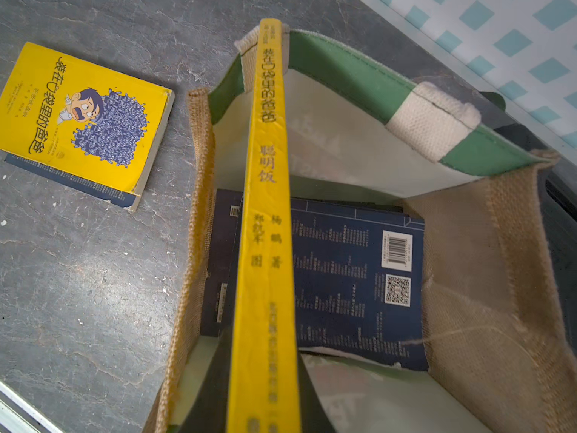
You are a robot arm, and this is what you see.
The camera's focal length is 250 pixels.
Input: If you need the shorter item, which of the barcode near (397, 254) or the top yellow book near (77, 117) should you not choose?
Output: The top yellow book.
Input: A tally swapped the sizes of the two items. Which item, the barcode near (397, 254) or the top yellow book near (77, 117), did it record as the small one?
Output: The top yellow book.
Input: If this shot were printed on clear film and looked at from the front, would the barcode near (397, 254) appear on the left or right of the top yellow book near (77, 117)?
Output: Right.
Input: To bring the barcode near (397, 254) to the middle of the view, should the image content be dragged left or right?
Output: Left.
